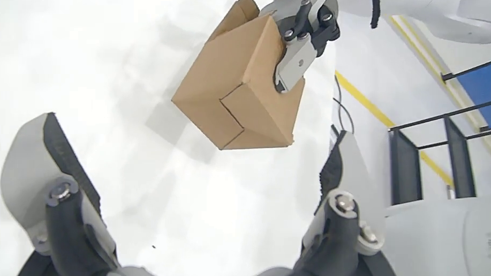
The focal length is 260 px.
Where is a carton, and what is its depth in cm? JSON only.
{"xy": [238, 86], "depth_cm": 17.8}
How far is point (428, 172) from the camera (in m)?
2.152
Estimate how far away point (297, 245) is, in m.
0.399
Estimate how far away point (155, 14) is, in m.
0.366
